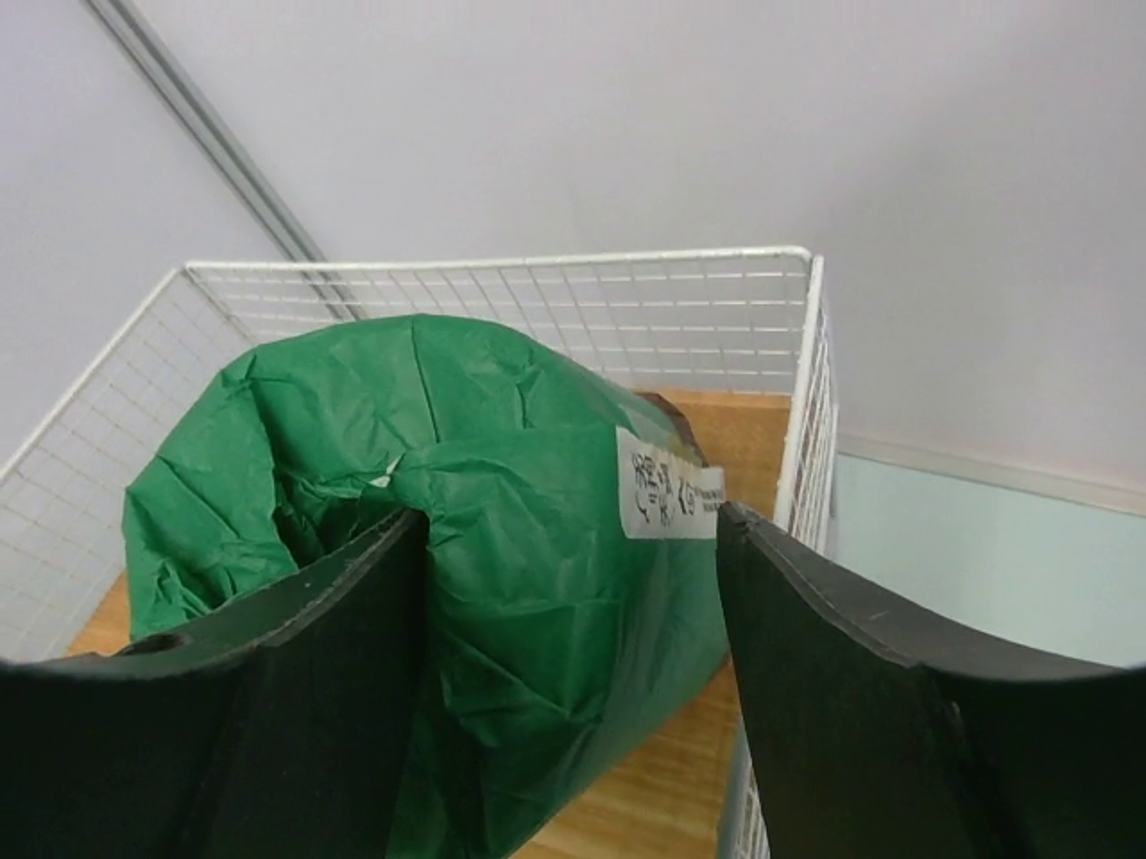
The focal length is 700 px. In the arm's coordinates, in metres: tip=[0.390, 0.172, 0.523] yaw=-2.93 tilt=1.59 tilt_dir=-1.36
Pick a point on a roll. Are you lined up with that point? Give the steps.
Roll: pixel (484, 537)
Where the gripper would land, going straight down: (575, 513)
Offset right in the image ≈ -0.011 m
Offset up in the image ≈ -0.017 m
Image right, in the arm's axes = (cos(yaw), sin(yaw)) = (cos(-2.93), sin(-2.93)) = (-0.978, -0.210)
Image up, in the arm's axes = (-sin(yaw), cos(yaw)) = (0.210, -0.978)
Move = offset right × image right + offset up × image up = -0.011 × (-0.978, -0.210) + (-0.017) × (0.210, -0.978) = (0.007, 0.019) m
Target = tip + move = (0.390, 0.172) + (0.007, 0.019) = (0.397, 0.191) m
Length of the move = √(0.007² + 0.019²) = 0.02025 m
Lined up (within 0.02 m)? 0.02025 ≥ 0.02, so no
